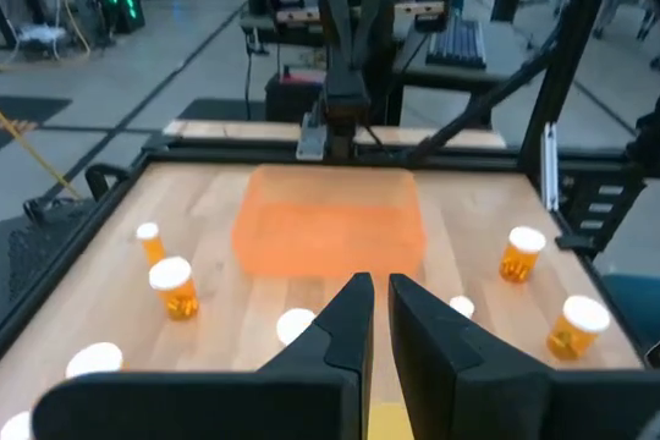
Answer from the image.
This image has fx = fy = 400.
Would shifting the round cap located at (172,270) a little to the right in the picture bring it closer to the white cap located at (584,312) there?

yes

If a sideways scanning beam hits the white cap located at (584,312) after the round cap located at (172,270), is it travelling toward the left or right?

right

